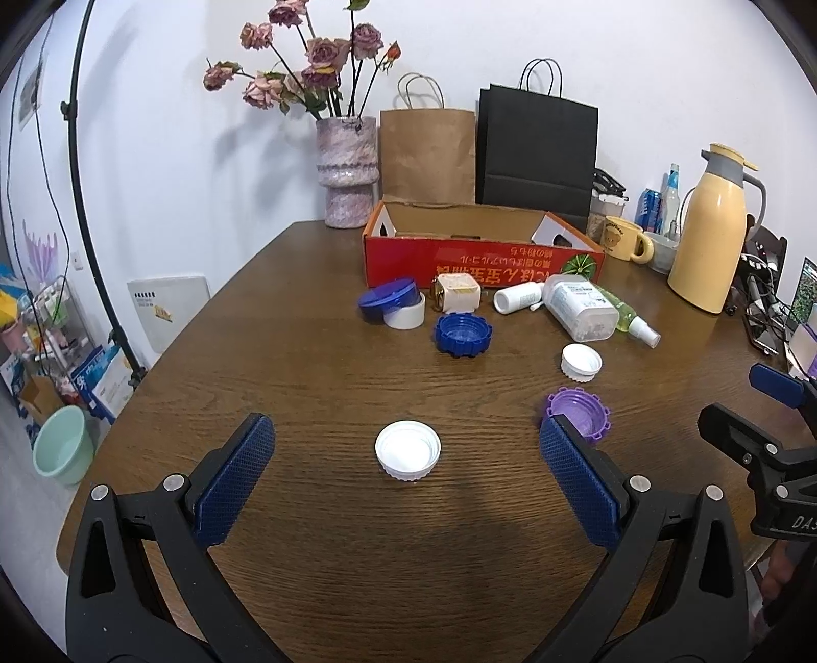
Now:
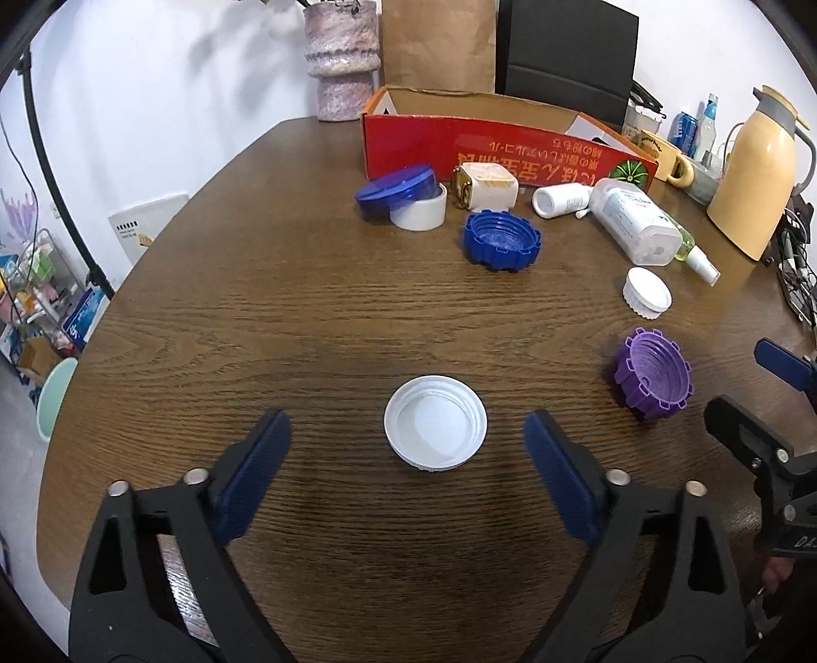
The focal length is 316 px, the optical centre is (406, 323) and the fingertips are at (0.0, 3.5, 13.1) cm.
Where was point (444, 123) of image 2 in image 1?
[425, 243]
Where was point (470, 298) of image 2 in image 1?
[437, 376]
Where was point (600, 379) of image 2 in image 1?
[532, 425]
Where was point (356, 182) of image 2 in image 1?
[357, 287]
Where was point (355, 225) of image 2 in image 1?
[357, 324]
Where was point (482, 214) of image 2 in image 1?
[450, 316]
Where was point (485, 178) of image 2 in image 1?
[454, 287]
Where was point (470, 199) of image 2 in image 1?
[443, 303]
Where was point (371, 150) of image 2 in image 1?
[370, 264]
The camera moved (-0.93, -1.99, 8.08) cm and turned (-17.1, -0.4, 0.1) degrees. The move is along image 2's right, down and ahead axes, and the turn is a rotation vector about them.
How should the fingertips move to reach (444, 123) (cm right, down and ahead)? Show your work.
Same point in image 1: (425, 243)
Lens distortion: too large to triangulate
Depth by eye: about 23.5 cm
Right of the camera: about 3.4 cm
Down from the camera: about -17.6 cm
Offset = (right, down, depth) - fingertips = (3.4, -17.6, 23.5) - (0.0, 3.5, 13.1) = (3.4, -21.1, 10.4) cm
Between the fingers? no
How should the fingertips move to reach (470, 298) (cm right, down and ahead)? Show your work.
Same point in image 1: (437, 376)
Lens distortion: small
With the camera's turn undone = (437, 376) rotated by (17.1, 0.4, -0.1) degrees = (439, 281)
Shift in x = 439 - 470 = -31 px
Pixels from centre = 439 - 406 = 33 px
Depth = (focal length * move right - pixels from centre * move ahead) / shift = (316 * (-0.93) - 33 * 8.08) / (-31) = (-293.88 - 266.64) / (-31) = -560.52 / (-31) = 18.1 cm
Right of the camera = (x - centre x) * depth / focal length = (470 - 406) * 18.1 / 316 = 3.7 cm
Down from the camera = (y - centre y) * depth / focal length = (298 - 323) * 18.1 / 316 = -1.4 cm
Offset = (right, down, depth) - fingertips = (3.7, -1.4, 18.1) - (0.0, 3.5, 13.1) = (3.7, -4.9, 5.0) cm
Between the fingers? no
